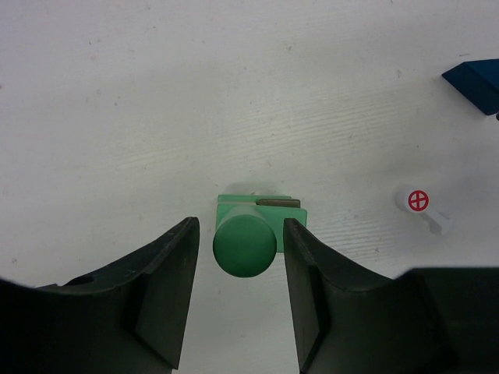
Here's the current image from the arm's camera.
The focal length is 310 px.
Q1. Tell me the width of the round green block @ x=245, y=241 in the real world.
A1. 1.1 in.

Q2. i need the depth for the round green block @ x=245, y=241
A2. 5.3 in.

